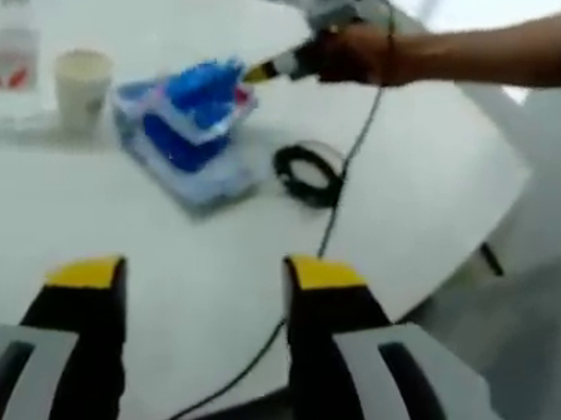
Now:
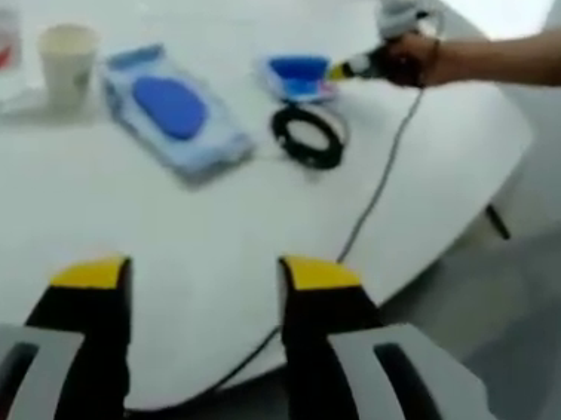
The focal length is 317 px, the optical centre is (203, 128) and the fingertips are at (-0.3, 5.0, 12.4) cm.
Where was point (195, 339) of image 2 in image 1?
[191, 355]
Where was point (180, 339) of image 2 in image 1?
[176, 354]
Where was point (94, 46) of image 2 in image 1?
[108, 74]
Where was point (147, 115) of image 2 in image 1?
[156, 145]
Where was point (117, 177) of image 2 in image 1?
[124, 203]
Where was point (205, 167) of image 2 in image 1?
[210, 199]
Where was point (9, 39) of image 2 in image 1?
[27, 59]
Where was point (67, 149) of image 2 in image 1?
[77, 172]
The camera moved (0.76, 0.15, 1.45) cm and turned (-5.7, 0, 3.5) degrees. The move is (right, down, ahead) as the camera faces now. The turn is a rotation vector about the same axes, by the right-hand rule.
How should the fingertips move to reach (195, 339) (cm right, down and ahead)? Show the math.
Match in image 1: (191, 355)
Lens distortion: too large to triangulate
Estimated depth ≈ 20.1 cm
Right of the camera ≈ -0.7 cm
Down from the camera ≈ 16.0 cm
From the fingertips = (right, down, depth) - fingertips = (-0.7, 16.0, 20.1) - (-0.3, 5.0, 12.4) = (-0.4, 11.0, 7.7) cm
Would closing now pinch that exact spot? no
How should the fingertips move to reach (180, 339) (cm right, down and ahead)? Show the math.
Match in image 1: (176, 354)
Lens distortion: too large to triangulate
Estimated depth ≈ 19.8 cm
Right of the camera ≈ -1.8 cm
Down from the camera ≈ 15.8 cm
From the fingertips = (right, down, depth) - fingertips = (-1.8, 15.8, 19.8) - (-0.3, 5.0, 12.4) = (-1.5, 10.8, 7.4) cm
Would closing now pinch that exact spot? no
